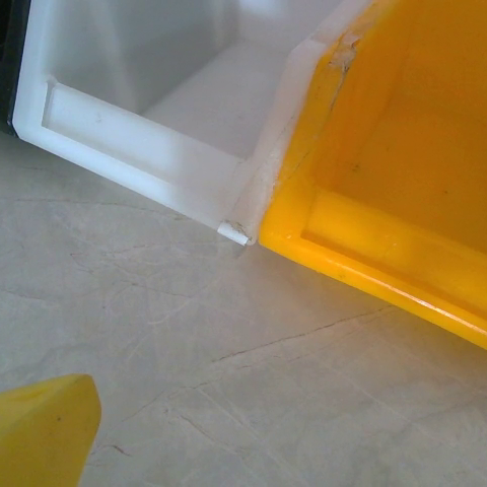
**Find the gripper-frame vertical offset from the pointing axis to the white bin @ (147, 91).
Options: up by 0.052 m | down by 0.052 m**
up by 0.052 m

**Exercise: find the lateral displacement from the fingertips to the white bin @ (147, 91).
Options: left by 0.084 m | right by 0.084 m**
left by 0.084 m

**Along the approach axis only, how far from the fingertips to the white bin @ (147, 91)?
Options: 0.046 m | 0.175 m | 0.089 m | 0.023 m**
0.175 m

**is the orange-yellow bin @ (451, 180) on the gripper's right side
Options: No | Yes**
Yes

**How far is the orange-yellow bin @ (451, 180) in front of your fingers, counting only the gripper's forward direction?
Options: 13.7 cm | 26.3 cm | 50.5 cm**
13.7 cm

